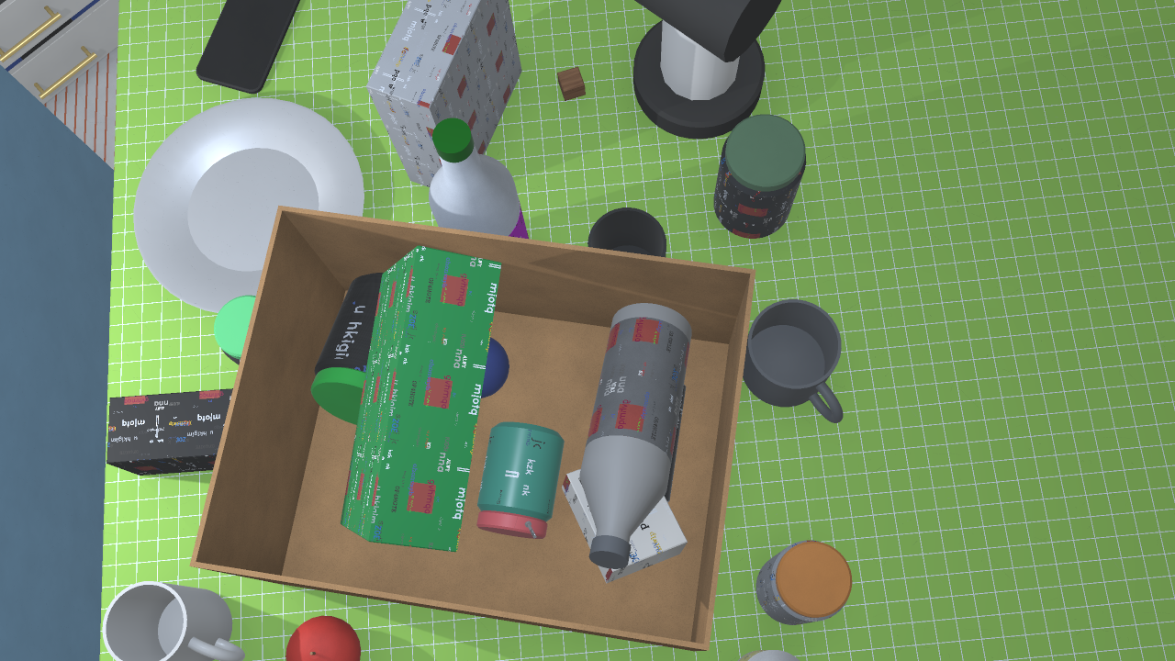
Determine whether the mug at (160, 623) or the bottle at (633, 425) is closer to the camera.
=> the bottle
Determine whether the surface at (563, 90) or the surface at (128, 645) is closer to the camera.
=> the surface at (128, 645)
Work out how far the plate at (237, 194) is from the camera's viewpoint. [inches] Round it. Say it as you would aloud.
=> forty-seven inches
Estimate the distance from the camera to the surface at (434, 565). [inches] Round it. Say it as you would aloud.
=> forty-two inches
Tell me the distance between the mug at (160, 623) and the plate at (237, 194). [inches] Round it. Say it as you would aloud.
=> seventeen inches
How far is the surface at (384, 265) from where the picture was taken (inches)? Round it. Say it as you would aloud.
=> forty-one inches
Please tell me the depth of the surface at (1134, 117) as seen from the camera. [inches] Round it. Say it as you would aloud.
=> forty-six inches
